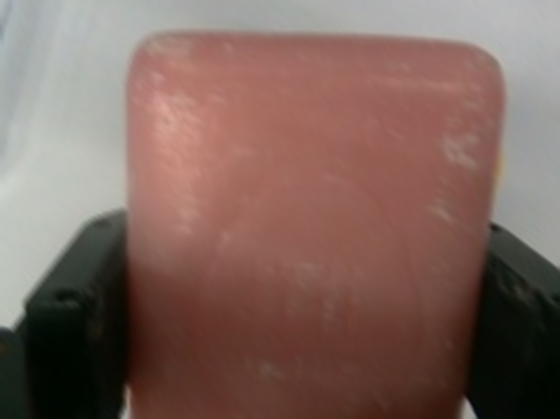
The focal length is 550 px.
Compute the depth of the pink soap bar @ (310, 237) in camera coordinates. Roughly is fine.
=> 7 centimeters
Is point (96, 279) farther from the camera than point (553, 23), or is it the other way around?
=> point (553, 23)
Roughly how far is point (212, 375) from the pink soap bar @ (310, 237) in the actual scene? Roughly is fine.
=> 2 centimeters
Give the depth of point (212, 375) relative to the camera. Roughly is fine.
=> 7 centimeters
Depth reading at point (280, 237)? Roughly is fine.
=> 7 centimeters
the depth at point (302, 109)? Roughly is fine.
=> 7 centimeters
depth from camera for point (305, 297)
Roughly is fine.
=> 7 centimeters
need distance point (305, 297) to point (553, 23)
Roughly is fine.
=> 19 centimeters
